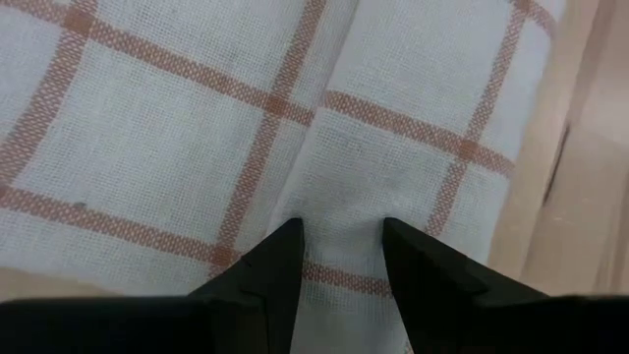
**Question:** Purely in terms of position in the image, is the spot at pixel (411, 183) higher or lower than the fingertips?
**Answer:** In the image, the spot at pixel (411, 183) appears higher than the fingertips.

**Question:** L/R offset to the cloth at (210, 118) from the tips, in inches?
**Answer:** Something like 1.9 inches left.

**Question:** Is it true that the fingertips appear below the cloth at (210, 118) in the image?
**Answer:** Yes.

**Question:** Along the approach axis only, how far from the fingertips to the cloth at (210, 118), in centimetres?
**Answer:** I'd say 1.5 centimetres.

